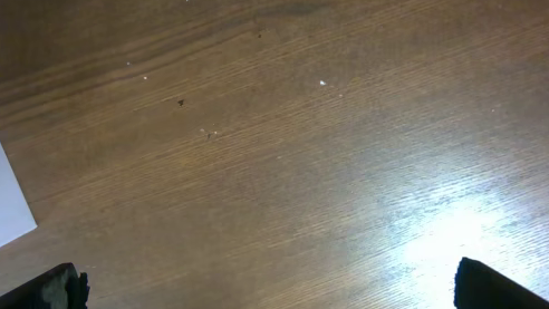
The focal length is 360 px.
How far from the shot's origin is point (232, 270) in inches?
12.87

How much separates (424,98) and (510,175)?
0.351 feet

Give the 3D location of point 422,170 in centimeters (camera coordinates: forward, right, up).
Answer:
(32.9, 13.1, -1.4)

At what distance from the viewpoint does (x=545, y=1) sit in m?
0.321

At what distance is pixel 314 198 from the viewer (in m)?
0.325

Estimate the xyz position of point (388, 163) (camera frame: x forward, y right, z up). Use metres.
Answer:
(0.326, 0.101, -0.008)

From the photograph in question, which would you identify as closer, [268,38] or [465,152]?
[268,38]

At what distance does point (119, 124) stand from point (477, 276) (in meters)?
0.289

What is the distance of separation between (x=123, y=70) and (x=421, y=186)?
280 millimetres

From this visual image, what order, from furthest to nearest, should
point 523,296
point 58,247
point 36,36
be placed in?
point 58,247, point 36,36, point 523,296

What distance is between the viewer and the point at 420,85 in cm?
32.1

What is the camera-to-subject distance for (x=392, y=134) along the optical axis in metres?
0.324

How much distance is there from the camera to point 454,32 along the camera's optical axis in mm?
318

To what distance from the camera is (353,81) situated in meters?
0.316

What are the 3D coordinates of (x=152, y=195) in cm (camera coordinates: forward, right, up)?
(31.4, -10.8, -3.6)

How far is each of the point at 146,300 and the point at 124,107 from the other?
0.175 metres

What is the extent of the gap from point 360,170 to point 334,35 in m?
0.119

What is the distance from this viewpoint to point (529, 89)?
1.077 ft

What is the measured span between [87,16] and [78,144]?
0.109 m

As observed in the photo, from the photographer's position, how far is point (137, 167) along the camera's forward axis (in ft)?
1.019

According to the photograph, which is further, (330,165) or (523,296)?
(330,165)

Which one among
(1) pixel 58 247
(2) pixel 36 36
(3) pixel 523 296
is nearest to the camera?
(3) pixel 523 296
